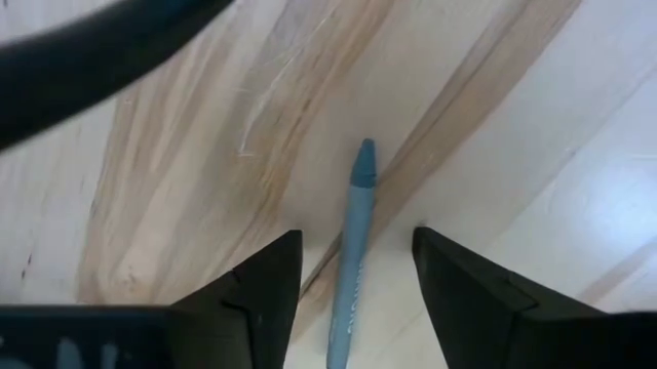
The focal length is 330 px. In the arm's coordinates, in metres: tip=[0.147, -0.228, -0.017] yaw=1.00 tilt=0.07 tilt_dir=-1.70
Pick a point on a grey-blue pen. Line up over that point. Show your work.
Grey-blue pen: at (363, 170)
Going straight down, the gripper lands at: (361, 245)
Offset right in the image ≈ 0.000 m
Offset up in the image ≈ 0.028 m
Image right, in the arm's axes = (cos(yaw), sin(yaw)) = (cos(1.00), sin(1.00)) = (0.540, 0.841)
Image up, in the arm's axes = (-sin(yaw), cos(yaw)) = (-0.841, 0.540)
Move = offset right * image right + offset up * image up = 0.000 * (0.540, 0.841) + 0.028 * (-0.841, 0.540) = (-0.024, 0.015) m
New position = tip + move = (0.147, -0.228) + (-0.024, 0.015) = (0.123, -0.213) m
Length of the move = sqrt((-0.024)^2 + 0.015^2) = 0.028 m
Lined up before the move (within 0.02 m)? 0.028 >= 0.02, so no
